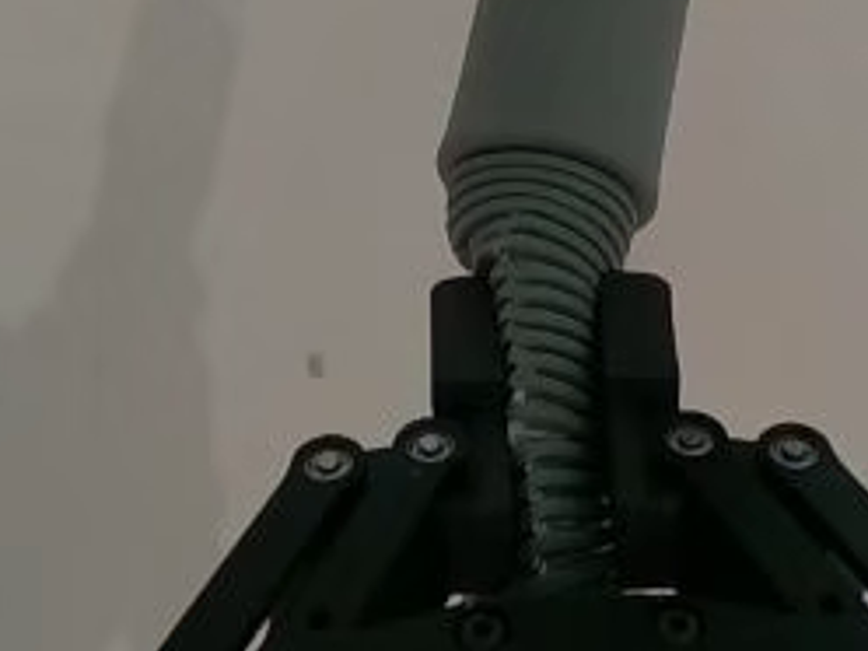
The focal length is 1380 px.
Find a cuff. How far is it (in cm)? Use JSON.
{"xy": [568, 68], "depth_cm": 17.8}
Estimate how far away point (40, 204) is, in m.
0.22
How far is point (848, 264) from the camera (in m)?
0.43
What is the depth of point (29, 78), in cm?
22.8
